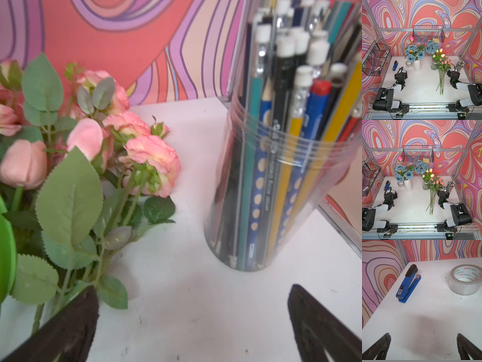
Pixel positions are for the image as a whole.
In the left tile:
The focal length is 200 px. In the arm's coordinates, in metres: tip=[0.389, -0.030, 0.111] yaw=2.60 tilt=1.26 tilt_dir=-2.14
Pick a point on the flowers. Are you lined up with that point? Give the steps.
Flowers: pixel (150, 157)
Spot straight below the gripper: (184, 340)
Offset right in the image ≈ -0.049 m
Offset up in the image ≈ 0.143 m
Image right, in the arm's axes = (cos(yaw), sin(yaw)) = (cos(2.60), sin(2.60)) = (-0.857, 0.516)
Image up, in the arm's axes = (-sin(yaw), cos(yaw)) = (-0.516, -0.857)
Move = offset right · image right + offset up · image up = -0.049 · (-0.857, 0.516) + 0.143 · (-0.516, -0.857) = (-0.032, -0.148) m
Target = tip + move = (0.389, -0.030) + (-0.032, -0.148) = (0.357, -0.178) m
Length of the move = √((-0.032)² + (-0.148)²) = 0.151 m
Lined up (within 0.02 m)? 0.151 ≥ 0.02, so no
